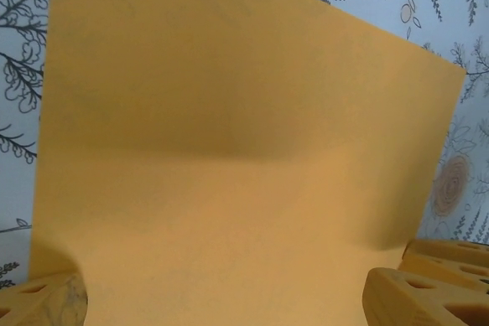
estimated depth of the orange-yellow paper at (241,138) (inches)	4.4
TCP correction for the orange-yellow paper (inches)	0.2 right, then 1.2 up
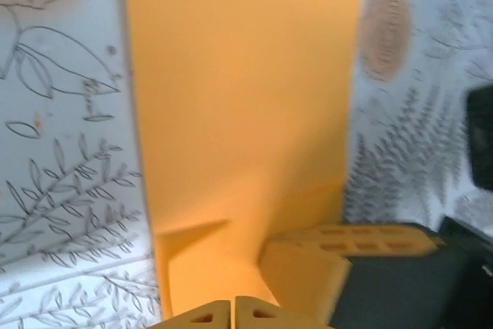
estimated depth of the orange-yellow paper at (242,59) (inches)	4.6
TCP correction for the orange-yellow paper (inches)	0.1 right, then 2.4 up
